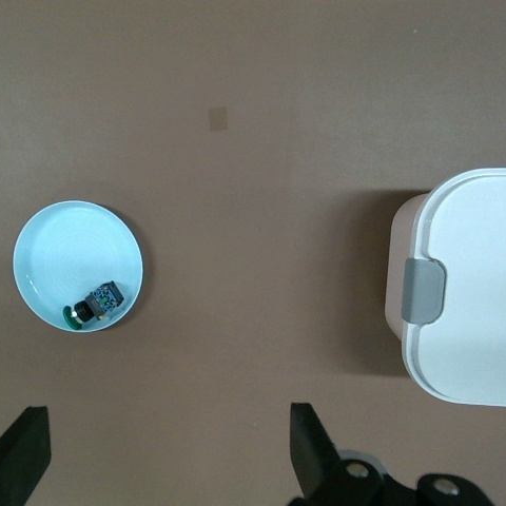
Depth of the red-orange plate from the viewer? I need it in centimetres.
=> There isn't a red-orange plate in this view.
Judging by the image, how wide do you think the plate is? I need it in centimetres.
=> 18.8 cm or so.
